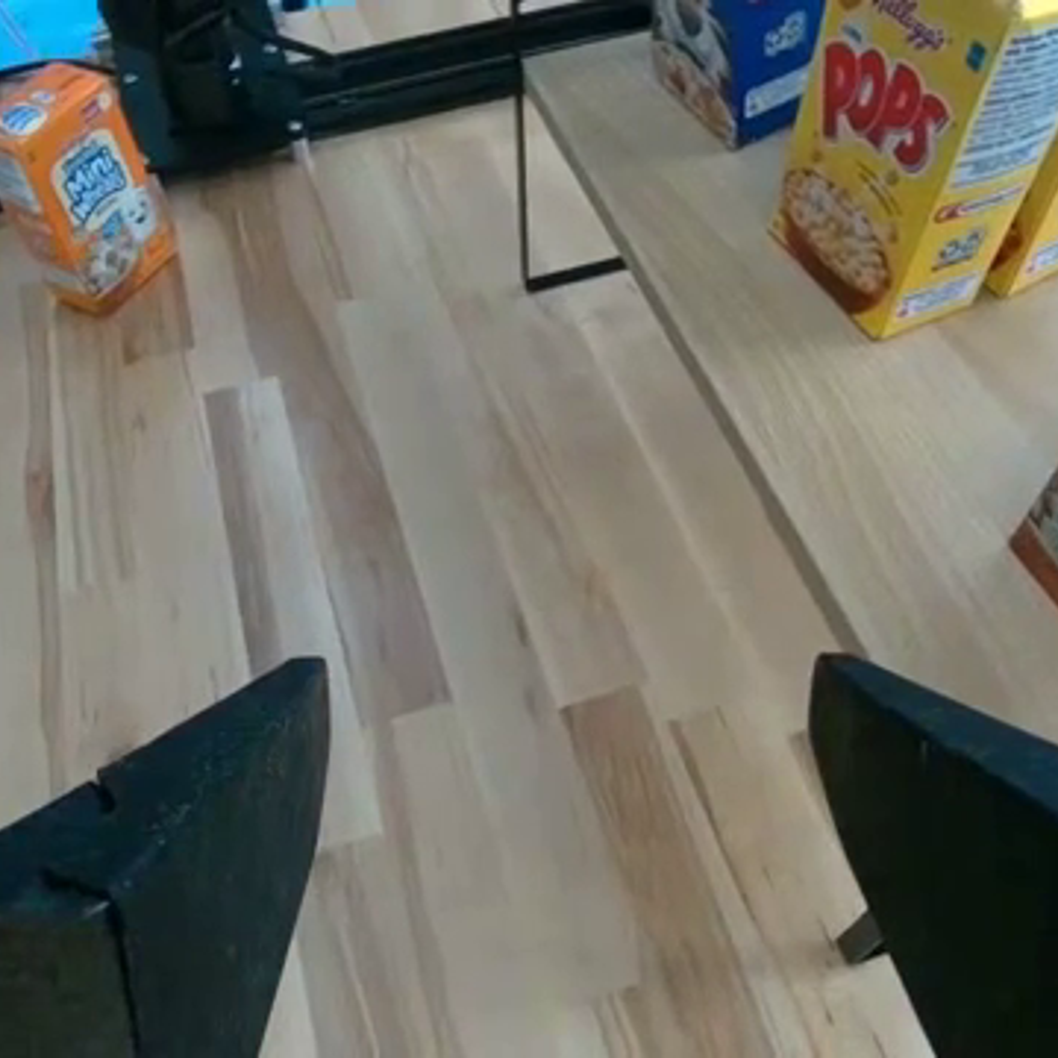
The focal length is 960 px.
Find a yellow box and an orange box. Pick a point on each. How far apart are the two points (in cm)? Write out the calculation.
Yellow box: at (947, 74), depth: about 27.5 cm
Orange box: at (51, 142), depth: about 51.3 cm
Gap in the image plane: about 37.9 cm
Depth gap = 51.3 - 27.5 = 23.8 cm
Total distance = sqrt(gap in the image plane^2 + depth gap^2) = sqrt(37.9^2 + 23.8^2) = 44.8 cm
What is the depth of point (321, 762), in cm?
10.4
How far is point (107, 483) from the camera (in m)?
0.522
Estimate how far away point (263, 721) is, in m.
0.087
